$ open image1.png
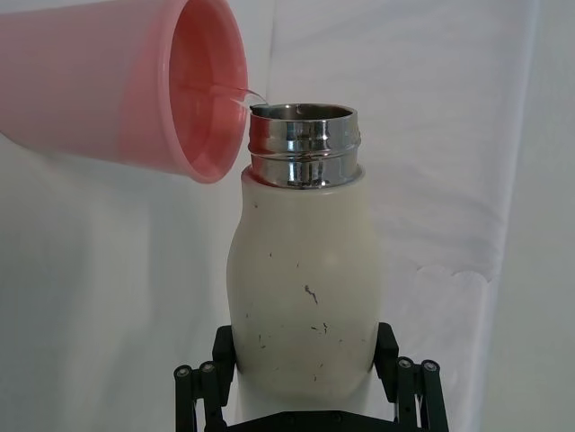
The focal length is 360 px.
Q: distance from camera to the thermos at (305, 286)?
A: Roughly 12.4 cm from the viewpoint.
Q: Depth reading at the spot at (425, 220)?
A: Its depth is about 40.6 cm.
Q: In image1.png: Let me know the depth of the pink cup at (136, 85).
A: Roughly 10.1 cm.
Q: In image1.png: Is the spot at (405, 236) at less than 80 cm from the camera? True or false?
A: true
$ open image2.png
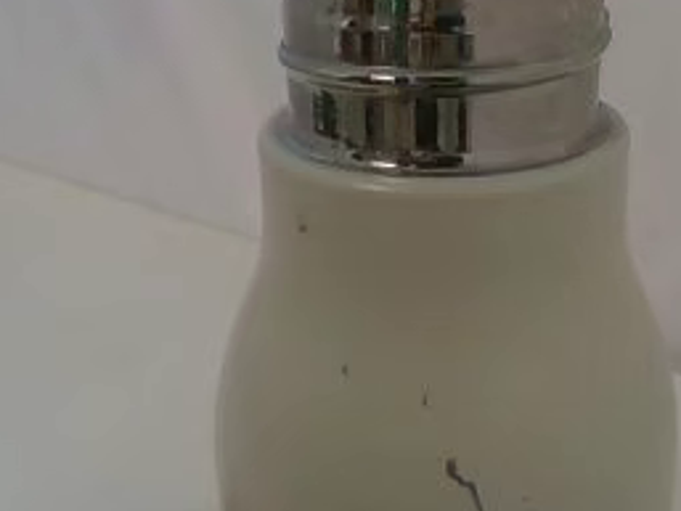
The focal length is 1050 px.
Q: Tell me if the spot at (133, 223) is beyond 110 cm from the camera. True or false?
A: false
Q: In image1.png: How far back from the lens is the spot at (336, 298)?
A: Approximately 12.6 cm.
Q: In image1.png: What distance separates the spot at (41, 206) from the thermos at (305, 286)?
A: 12.5 cm
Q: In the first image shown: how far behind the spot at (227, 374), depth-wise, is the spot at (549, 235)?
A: The spot at (549, 235) sits 26.5 cm further back.
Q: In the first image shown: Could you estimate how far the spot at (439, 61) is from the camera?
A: It's about 39.3 cm away.
